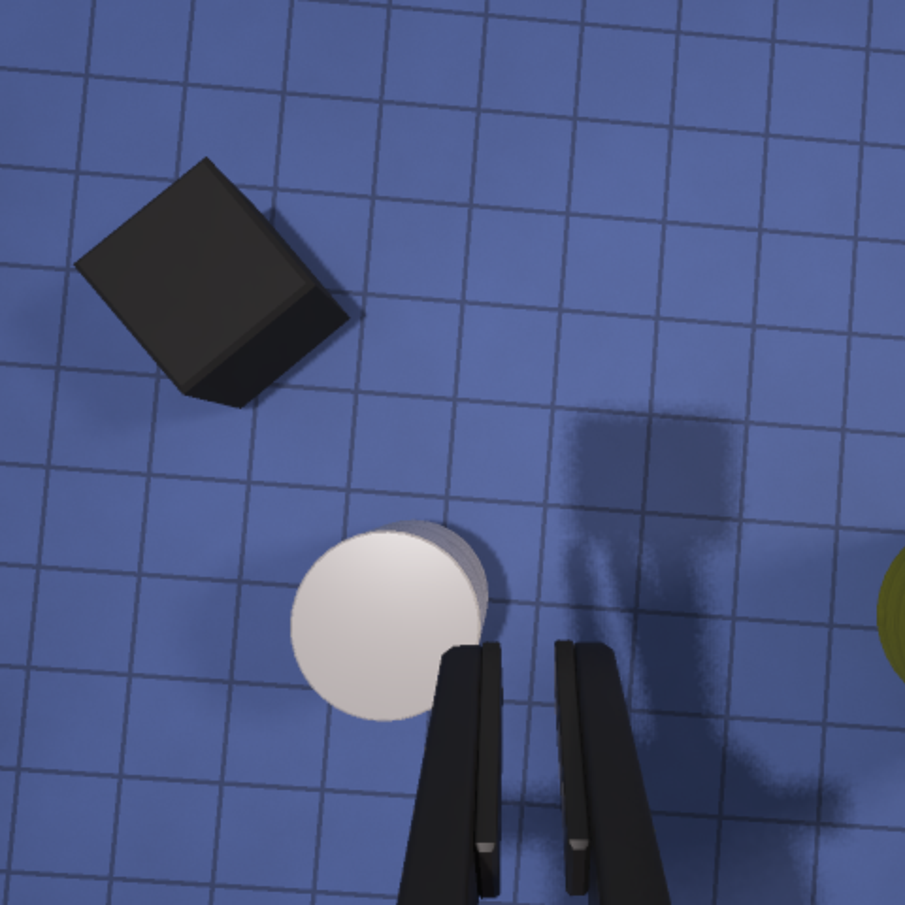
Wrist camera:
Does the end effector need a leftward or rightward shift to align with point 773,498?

Right, as far as I can tell.

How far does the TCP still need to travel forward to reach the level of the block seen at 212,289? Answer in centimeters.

It's 11.8 centimeters.

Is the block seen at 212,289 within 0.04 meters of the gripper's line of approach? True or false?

False.

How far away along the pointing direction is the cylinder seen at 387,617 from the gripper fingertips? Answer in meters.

About 0.072 meters along the axis.

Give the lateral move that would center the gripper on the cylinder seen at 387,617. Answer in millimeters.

Should be 31 millimeters left.

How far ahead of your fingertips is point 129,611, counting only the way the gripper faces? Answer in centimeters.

Roughly 10.6 centimeters.

